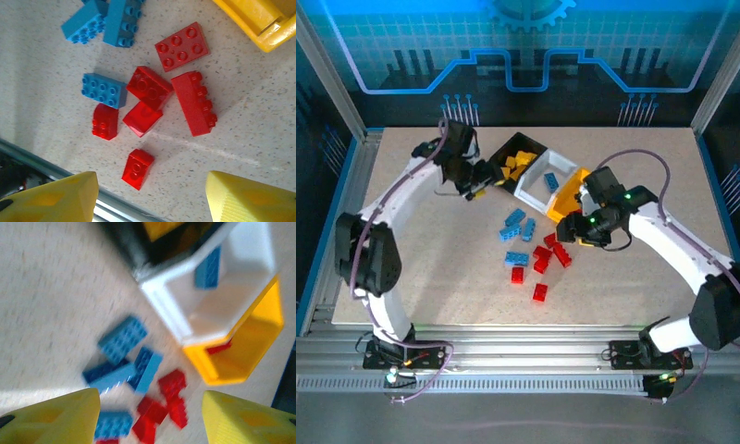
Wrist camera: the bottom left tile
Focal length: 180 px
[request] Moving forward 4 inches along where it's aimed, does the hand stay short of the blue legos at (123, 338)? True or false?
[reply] true
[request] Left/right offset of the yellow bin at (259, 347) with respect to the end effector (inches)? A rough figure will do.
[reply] right by 8 inches
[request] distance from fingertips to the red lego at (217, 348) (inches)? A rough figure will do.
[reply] 11 inches
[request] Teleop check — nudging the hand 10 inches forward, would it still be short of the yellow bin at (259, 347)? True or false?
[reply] false
